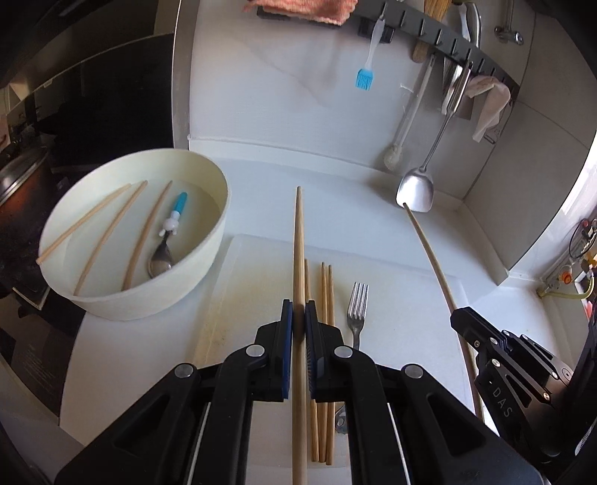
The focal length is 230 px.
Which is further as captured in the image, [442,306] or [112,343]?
[442,306]

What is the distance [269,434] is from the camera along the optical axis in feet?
0.518

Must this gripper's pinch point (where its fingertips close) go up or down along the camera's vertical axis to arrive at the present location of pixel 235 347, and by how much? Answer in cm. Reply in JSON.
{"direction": "down", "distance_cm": 6.5}

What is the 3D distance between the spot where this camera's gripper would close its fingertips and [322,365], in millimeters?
60

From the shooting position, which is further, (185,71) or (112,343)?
(185,71)

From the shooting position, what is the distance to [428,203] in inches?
17.95

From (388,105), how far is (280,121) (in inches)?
9.16

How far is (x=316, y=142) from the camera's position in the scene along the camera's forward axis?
0.464 meters

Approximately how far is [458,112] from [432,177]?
8.17 inches

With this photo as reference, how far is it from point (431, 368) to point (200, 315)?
0.287m

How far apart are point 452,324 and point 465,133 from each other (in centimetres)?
51.3

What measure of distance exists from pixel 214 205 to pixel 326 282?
19.9cm

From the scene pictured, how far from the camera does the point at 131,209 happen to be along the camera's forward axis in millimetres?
286

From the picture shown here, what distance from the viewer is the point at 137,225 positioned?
0.886 ft

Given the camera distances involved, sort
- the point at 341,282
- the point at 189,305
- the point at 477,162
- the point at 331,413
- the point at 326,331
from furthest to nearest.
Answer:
the point at 477,162 > the point at 341,282 > the point at 189,305 > the point at 331,413 > the point at 326,331

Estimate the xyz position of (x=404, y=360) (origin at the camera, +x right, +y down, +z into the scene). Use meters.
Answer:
(0.125, 0.132, 0.229)

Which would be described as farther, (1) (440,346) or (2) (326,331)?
(1) (440,346)

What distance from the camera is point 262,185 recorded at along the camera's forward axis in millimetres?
422

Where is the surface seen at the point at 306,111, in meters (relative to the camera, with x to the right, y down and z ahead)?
(0.015, -0.285, 0.412)

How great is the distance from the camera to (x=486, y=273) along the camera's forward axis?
0.401 metres

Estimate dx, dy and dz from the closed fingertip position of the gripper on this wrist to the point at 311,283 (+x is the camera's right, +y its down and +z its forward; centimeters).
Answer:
(1.6, 0.7, 14.9)

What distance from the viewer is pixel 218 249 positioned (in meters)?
0.297

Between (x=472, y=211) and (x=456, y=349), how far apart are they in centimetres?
44.3

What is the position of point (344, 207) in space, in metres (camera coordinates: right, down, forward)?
(0.086, -0.079, 0.423)

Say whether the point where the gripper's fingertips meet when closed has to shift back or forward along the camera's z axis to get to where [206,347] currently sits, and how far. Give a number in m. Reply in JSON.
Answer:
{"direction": "forward", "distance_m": 0.074}

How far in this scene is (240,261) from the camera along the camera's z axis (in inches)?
11.20

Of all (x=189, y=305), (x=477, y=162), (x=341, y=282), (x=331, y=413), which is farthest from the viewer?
(x=477, y=162)
